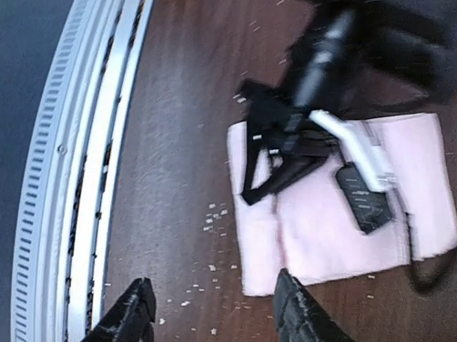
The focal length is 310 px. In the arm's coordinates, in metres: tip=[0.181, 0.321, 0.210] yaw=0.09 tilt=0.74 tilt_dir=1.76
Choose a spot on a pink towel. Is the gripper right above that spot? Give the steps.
Pink towel: at (301, 230)
Where the gripper would land: (232, 249)
Offset right in the image ≈ 0.067 m
Offset up in the image ≈ 0.016 m
Image right, in the arm's axes = (cos(yaw), sin(yaw)) = (cos(0.09), sin(0.09)) = (0.996, 0.090)
Image up, in the arm's axes = (-sin(yaw), cos(yaw)) = (-0.090, 0.996)
Move = offset right · image right + offset up · image up = 0.067 · (0.996, 0.090) + 0.016 · (-0.090, 0.996) = (0.065, 0.022) m
Goal = tip + move = (0.181, 0.321) + (0.065, 0.022) = (0.246, 0.343) m
Length of the move = √(0.065² + 0.022²) = 0.069 m
Lined up (within 0.02 m)? 0.069 ≥ 0.02, so no
